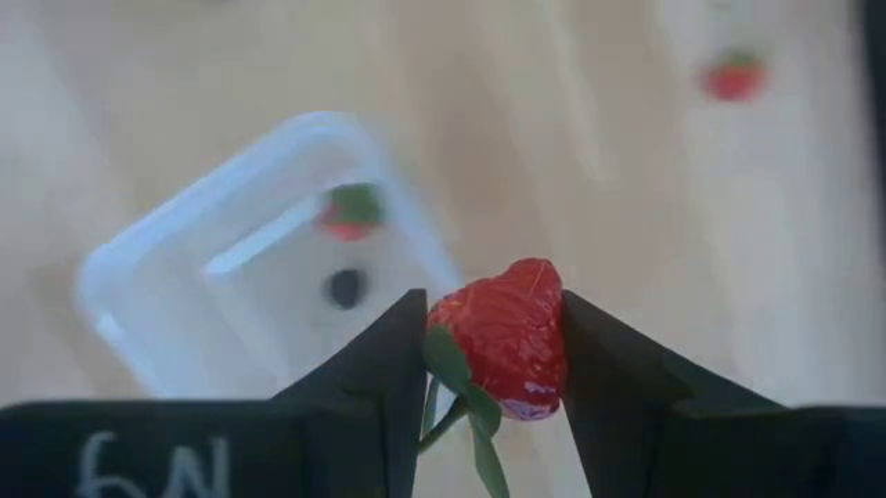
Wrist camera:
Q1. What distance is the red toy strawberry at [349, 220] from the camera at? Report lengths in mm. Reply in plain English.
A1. Seen from the camera, the red toy strawberry at [349, 220] lies at a depth of 280 millimetres.

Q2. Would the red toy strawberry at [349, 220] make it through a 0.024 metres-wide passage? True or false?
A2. False.

